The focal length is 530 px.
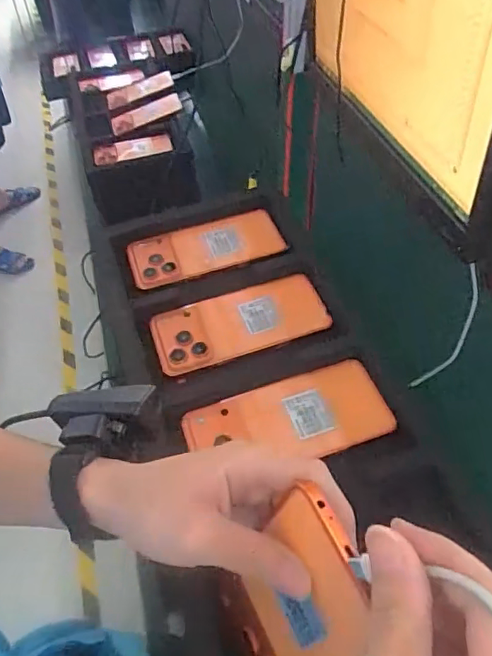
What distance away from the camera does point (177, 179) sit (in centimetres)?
103.6

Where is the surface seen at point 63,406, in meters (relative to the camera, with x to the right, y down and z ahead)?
(-0.119, 0.051, 0.341)

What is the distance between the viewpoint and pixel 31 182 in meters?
2.31

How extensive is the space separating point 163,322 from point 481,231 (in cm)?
28.5

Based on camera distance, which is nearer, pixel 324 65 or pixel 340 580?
pixel 340 580

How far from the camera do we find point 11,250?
6.908 feet

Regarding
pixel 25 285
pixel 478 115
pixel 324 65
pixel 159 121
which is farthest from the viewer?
pixel 25 285

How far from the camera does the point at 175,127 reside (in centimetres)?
111.6

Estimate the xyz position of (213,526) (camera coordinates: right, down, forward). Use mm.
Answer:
(-16, 99, 261)

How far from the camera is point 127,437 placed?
0.33m

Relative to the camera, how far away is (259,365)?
1.547 ft

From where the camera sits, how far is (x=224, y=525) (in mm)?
261

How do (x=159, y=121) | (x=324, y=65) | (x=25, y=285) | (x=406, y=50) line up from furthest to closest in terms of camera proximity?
1. (x=25, y=285)
2. (x=159, y=121)
3. (x=324, y=65)
4. (x=406, y=50)

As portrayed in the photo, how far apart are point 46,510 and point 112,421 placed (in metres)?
0.09

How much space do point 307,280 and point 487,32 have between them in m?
0.25

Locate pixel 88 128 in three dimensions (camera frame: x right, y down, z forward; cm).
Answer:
(-35.8, -45.5, 119.4)

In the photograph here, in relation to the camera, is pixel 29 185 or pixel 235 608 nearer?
pixel 235 608

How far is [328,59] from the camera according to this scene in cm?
60.1

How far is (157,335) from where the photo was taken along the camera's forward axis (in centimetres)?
49.0

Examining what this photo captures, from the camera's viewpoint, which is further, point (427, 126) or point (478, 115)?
point (427, 126)

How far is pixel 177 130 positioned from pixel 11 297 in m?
1.21

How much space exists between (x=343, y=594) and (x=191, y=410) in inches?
8.62

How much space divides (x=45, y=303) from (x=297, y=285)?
1.67 metres
